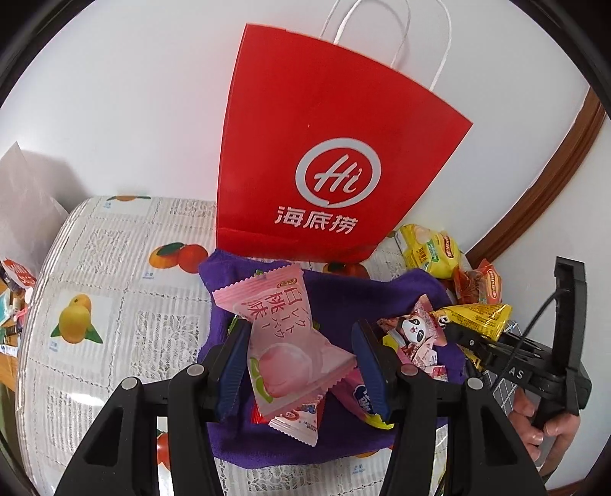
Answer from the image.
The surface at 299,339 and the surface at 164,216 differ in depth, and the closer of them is the surface at 299,339.
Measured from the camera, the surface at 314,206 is 245 mm away.
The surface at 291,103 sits 149 mm from the camera.
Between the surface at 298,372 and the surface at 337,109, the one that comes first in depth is the surface at 298,372.
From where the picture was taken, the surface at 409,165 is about 204 mm away.
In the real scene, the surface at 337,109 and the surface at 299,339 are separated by 169 mm, point to point.
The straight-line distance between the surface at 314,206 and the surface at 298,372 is 180 mm.
